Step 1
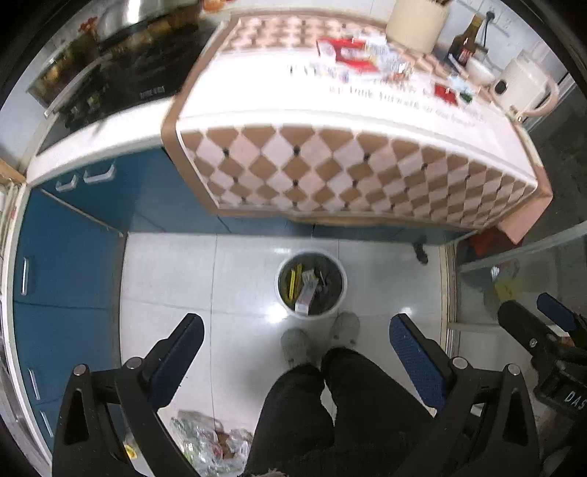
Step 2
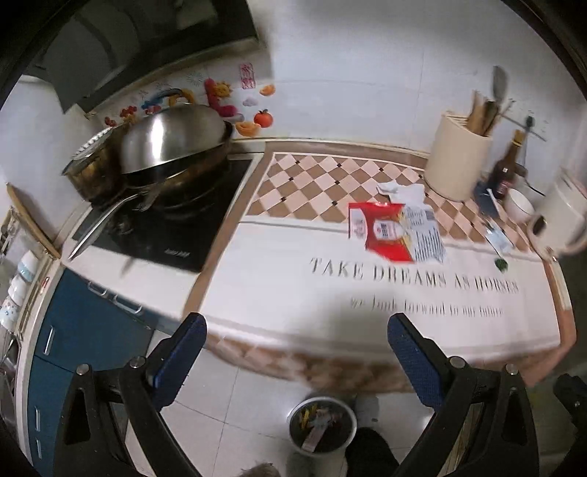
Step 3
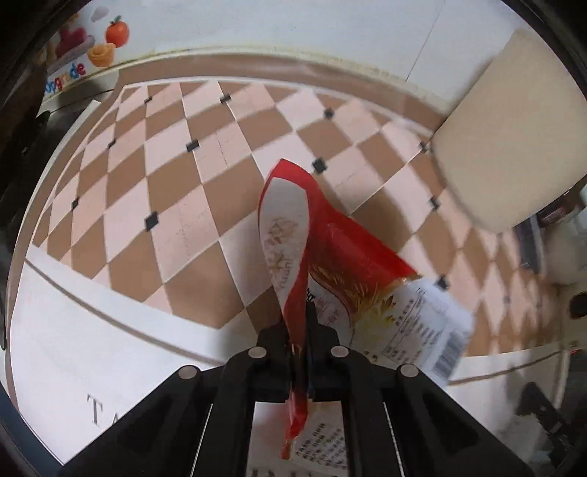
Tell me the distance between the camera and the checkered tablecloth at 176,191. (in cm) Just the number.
18.5
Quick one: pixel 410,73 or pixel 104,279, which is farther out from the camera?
pixel 410,73
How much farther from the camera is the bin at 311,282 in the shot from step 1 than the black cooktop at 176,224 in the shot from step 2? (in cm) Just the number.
37.3
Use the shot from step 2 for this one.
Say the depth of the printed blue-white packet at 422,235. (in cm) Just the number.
42.1
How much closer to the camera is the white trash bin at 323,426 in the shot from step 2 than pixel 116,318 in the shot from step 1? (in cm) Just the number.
24.8
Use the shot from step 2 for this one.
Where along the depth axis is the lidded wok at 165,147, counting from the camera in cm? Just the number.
36.2
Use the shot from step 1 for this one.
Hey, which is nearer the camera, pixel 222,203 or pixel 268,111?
pixel 268,111
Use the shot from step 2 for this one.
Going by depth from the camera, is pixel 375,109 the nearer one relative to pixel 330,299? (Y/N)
N
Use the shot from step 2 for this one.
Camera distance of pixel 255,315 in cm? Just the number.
35.4
